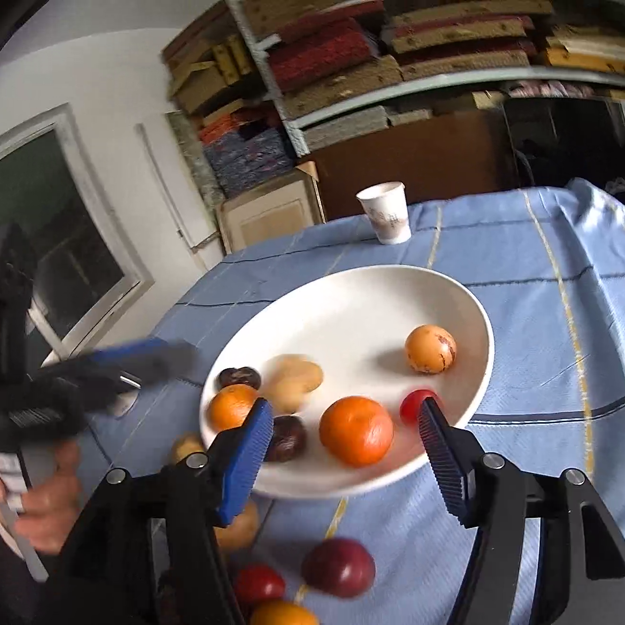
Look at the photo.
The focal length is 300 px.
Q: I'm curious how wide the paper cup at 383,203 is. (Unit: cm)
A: 6.0 cm, roughly.
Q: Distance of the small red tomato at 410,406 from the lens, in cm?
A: About 19.5 cm.
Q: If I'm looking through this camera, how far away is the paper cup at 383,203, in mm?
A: Roughly 401 mm from the viewpoint.
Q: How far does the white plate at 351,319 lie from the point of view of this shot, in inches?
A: It's roughly 12.5 in from the lens.
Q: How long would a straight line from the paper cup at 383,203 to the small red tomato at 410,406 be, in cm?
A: They're about 31.3 cm apart.
